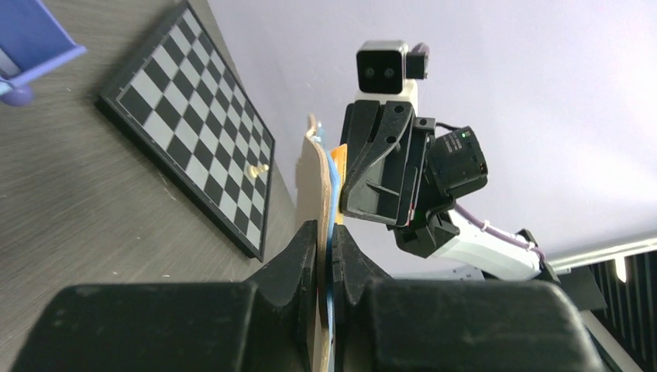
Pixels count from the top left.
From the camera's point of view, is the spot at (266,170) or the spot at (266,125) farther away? the spot at (266,125)
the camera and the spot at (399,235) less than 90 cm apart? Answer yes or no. yes
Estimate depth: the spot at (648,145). 72.3 cm
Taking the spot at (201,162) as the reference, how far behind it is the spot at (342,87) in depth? 28.4 cm
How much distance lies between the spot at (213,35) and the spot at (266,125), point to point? 21.2 cm
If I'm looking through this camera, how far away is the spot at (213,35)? 66.0 cm
